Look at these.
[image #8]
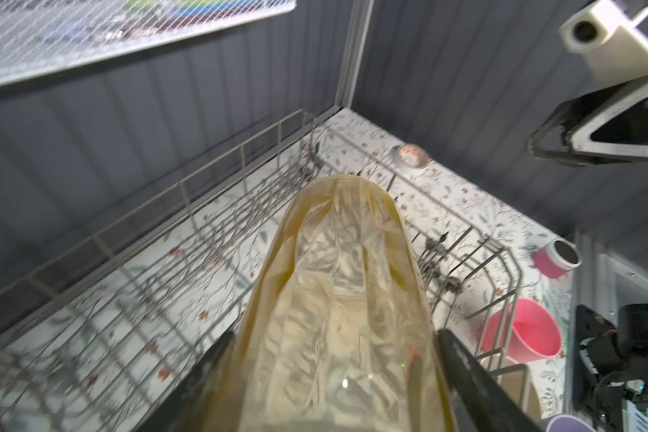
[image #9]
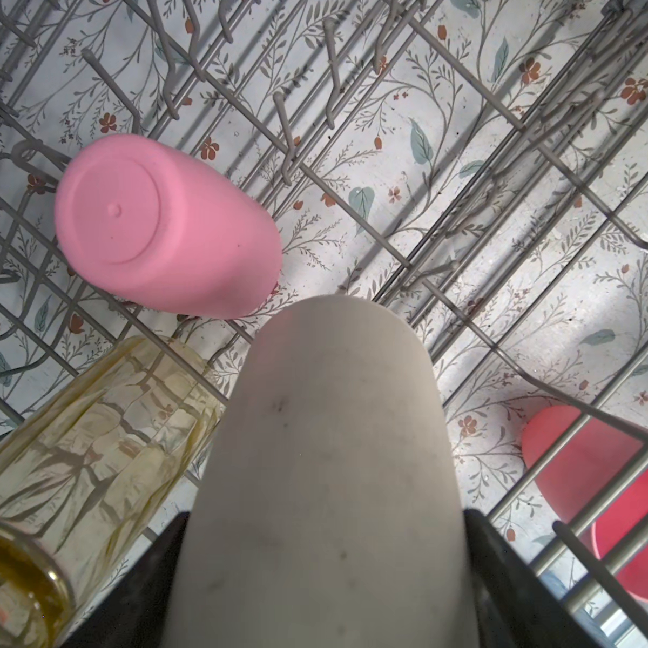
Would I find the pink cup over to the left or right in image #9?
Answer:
Left.
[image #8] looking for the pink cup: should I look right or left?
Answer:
Right.
